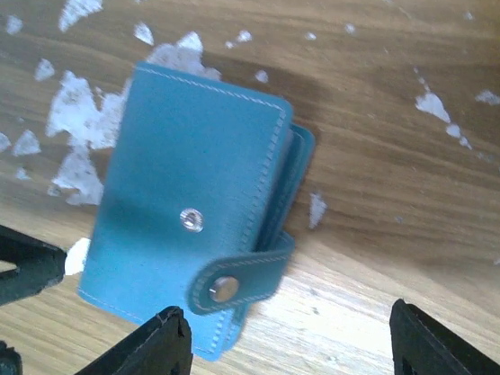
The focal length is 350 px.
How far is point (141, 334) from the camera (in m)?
0.076
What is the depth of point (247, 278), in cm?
12.1
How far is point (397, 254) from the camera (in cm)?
13.9
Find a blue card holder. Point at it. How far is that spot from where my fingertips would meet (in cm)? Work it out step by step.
Where the fingertips would meet: at (290, 325), depth: about 9.6 cm
Blue card holder: at (210, 158), depth: about 13.1 cm
Ahead = object depth - fingertip depth = 13.1 - 9.6 = 3.5 cm
Right of the fingertips: about -3.0 cm
Down from the fingertips: about -5.0 cm
Straight-line distance = sqrt(ahead^2 + right^2 + down^2) = sqrt(3.5^2 + (-3.0)^2 + (-5.0)^2) = 6.8 cm
